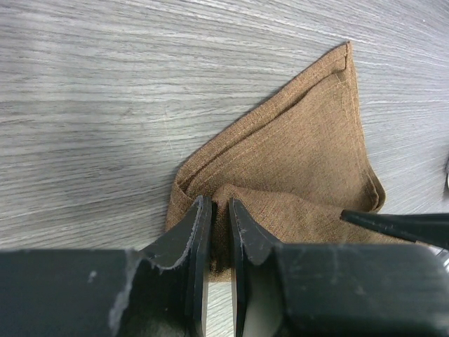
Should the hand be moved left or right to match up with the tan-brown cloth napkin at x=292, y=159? Right
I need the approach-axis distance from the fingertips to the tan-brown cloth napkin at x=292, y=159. About 5.5cm
